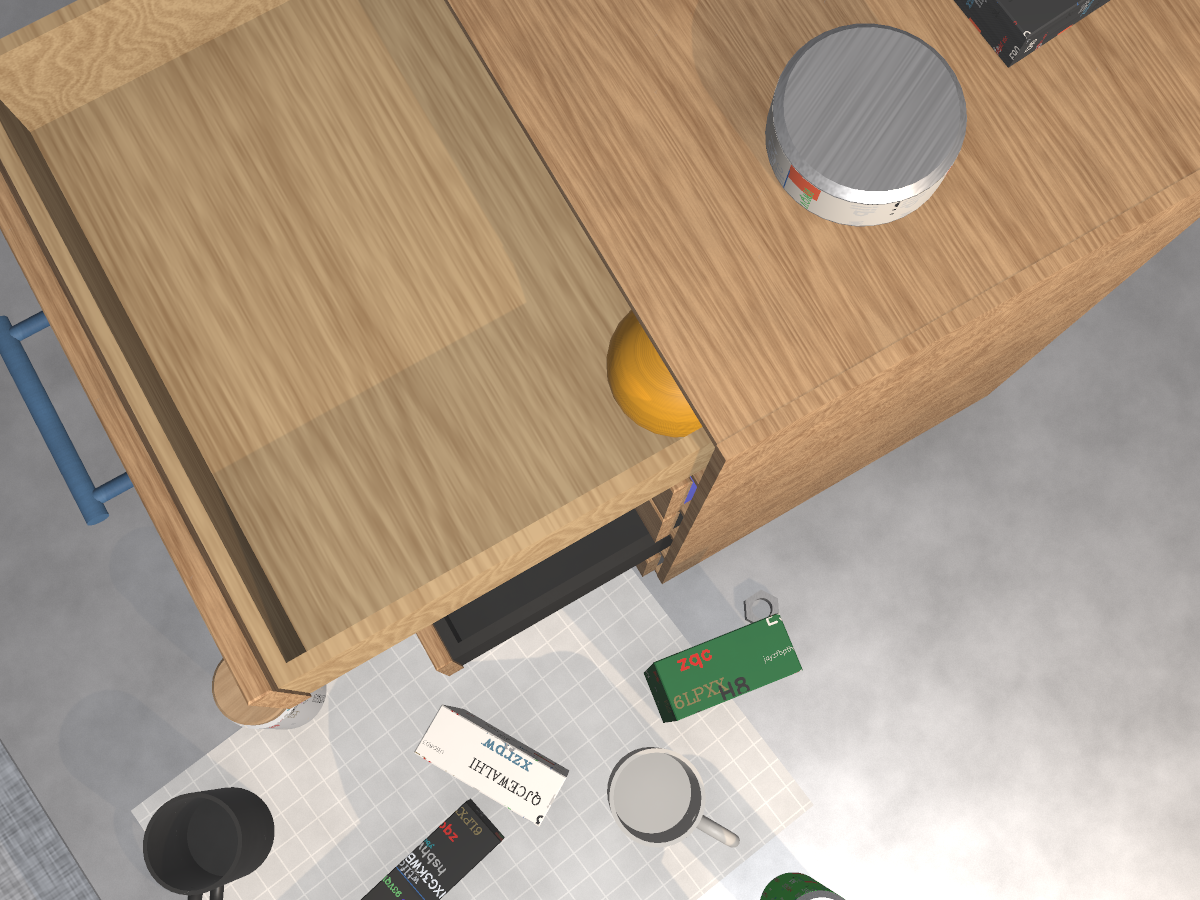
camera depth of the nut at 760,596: 109 cm
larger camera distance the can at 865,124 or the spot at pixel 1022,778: the spot at pixel 1022,778
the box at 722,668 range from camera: 92 cm
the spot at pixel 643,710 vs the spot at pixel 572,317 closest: the spot at pixel 572,317
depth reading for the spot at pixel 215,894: 102 cm
